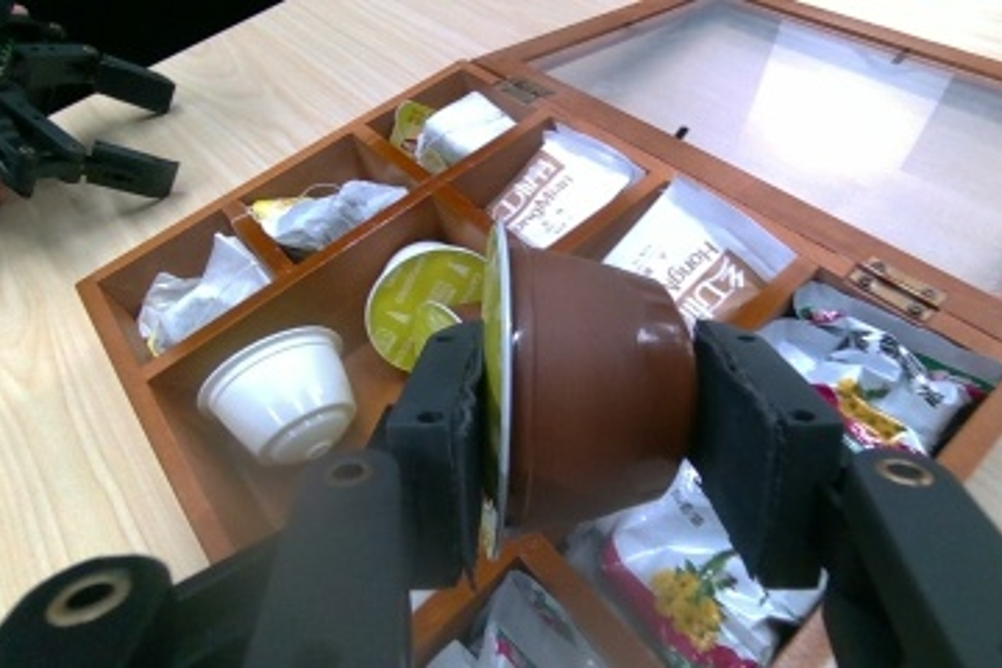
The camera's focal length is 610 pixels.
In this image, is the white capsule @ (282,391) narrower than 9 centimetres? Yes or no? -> Yes
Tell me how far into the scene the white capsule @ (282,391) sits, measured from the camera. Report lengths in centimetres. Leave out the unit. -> 20.2
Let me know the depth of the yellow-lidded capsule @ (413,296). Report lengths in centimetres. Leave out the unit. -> 22.2
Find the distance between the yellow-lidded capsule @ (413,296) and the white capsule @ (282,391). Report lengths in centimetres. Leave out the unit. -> 5.5
